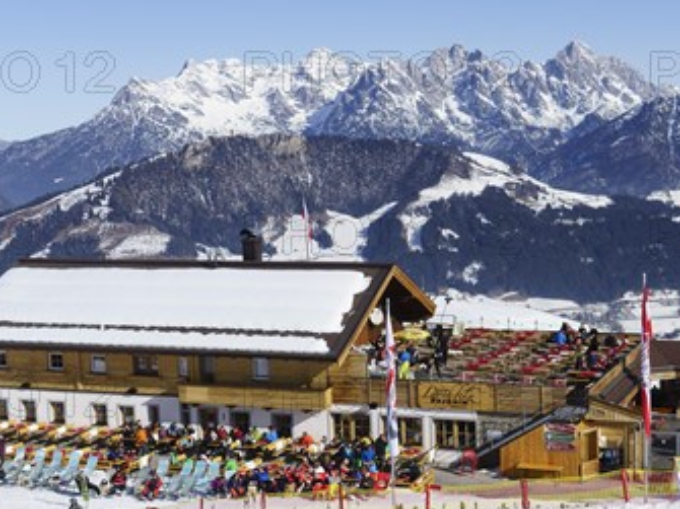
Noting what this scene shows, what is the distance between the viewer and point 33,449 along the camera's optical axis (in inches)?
1439

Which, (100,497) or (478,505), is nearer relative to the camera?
(478,505)

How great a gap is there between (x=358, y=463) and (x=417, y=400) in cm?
396

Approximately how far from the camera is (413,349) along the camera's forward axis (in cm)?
3837

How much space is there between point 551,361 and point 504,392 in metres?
3.82

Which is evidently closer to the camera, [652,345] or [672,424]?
[672,424]

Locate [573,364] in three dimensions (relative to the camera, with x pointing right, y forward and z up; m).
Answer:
(7.79, 36.24, -3.67)

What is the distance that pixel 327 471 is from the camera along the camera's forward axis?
1230 inches

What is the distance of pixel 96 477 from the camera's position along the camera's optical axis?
34035 millimetres

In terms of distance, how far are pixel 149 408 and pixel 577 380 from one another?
15.0 meters

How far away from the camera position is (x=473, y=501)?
28.1 metres

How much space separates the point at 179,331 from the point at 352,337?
647 cm

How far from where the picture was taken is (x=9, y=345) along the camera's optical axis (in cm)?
4091

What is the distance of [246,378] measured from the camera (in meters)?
37.4

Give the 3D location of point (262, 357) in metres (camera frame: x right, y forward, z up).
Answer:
(-2.55, 36.93, -3.45)

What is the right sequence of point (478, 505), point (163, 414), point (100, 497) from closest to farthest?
point (478, 505), point (100, 497), point (163, 414)

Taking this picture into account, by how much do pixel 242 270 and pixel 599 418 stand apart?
614 inches

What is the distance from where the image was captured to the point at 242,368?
37.4 metres

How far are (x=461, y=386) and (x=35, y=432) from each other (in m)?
15.3

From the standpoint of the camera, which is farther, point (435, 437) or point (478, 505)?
point (435, 437)

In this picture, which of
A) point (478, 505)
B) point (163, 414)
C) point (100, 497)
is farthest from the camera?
point (163, 414)

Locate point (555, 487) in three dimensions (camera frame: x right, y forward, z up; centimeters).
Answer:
(566, 2852, -616)

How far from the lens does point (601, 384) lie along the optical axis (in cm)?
3338
